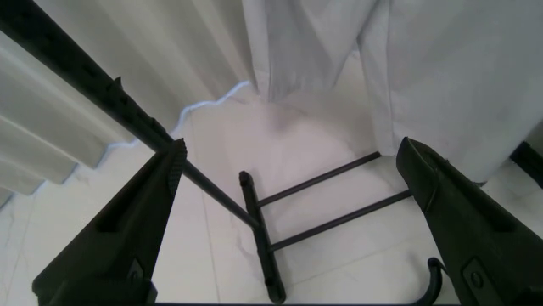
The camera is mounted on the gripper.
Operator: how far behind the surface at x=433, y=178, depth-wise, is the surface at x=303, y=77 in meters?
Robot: 0.431
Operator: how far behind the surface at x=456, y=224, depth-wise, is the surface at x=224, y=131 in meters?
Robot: 0.949
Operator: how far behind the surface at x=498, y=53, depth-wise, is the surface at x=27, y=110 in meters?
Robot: 0.579
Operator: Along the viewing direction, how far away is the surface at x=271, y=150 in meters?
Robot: 0.945
